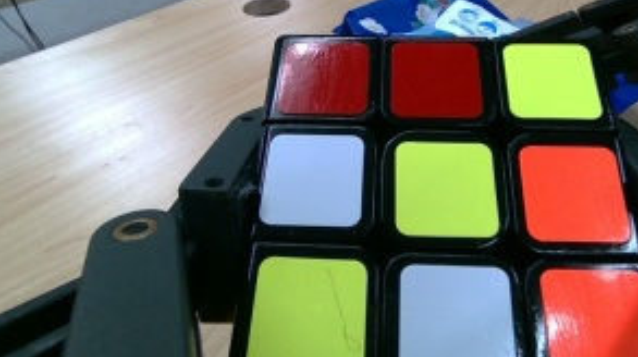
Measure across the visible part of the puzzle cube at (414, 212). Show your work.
Actual size ≈ 6.4 cm
Edge pixels: (258, 212), (634, 212)
Size in the image = 634 − 258 = 376 px
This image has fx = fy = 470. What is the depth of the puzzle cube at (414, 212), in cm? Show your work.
Distance = focal length × actual size ÷ size in the image = 470 × 6.4 ÷ 376 = 8.0 cm
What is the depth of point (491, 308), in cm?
7.4
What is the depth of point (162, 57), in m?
0.411
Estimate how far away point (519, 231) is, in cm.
7.9
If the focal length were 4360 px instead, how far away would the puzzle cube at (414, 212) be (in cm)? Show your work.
Distance = focal length × actual size ÷ size in the image = 4360 × 6.4 ÷ 376 = 74.2 cm
